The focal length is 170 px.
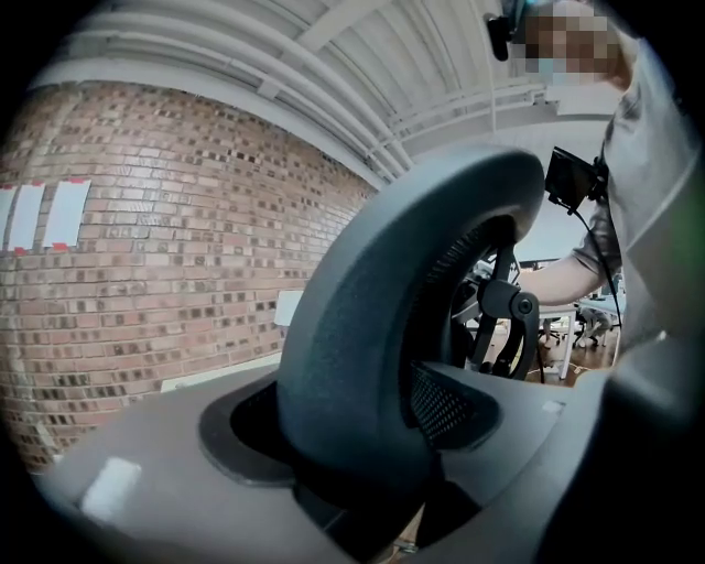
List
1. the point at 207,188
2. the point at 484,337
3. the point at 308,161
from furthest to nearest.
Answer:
the point at 308,161, the point at 207,188, the point at 484,337

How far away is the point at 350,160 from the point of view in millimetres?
1561

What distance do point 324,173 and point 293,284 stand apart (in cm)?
101.3

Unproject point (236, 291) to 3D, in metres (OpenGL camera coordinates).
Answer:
(-0.592, -0.049, -0.754)

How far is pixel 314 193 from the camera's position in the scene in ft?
3.94

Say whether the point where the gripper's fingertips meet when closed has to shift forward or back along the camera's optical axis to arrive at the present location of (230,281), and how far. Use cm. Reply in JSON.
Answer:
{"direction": "forward", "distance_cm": 62.5}

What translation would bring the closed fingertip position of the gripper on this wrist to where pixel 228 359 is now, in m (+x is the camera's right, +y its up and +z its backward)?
(-0.630, -0.341, -0.573)

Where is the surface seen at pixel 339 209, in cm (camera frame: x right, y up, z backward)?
(-10.8, 64.7, -142.1)

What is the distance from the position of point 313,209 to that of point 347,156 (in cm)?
88.2

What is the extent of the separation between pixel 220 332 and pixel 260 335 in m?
0.21

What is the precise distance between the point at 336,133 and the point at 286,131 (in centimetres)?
60.0

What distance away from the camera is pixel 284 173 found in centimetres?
99.5

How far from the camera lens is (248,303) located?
2.621 ft

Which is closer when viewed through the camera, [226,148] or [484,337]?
[484,337]

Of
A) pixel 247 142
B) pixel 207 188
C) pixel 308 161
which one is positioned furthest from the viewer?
pixel 308 161

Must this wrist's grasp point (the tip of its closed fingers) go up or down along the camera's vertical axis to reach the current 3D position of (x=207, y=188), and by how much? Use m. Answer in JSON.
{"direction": "up", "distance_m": 0.533}

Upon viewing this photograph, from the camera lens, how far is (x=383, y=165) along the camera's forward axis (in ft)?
5.62

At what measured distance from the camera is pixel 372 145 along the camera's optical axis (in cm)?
143.9

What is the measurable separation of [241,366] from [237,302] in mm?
330

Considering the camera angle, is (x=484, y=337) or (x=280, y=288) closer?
(x=484, y=337)

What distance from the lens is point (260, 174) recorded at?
0.86 meters

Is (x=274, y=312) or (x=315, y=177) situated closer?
(x=274, y=312)

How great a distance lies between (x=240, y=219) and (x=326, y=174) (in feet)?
2.96

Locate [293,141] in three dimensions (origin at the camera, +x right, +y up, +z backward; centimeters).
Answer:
(-46.0, 111.1, -104.6)

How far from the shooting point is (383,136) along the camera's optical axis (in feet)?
4.36

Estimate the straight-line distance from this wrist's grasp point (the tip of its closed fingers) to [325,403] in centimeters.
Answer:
5.2

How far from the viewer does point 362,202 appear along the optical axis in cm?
172.2
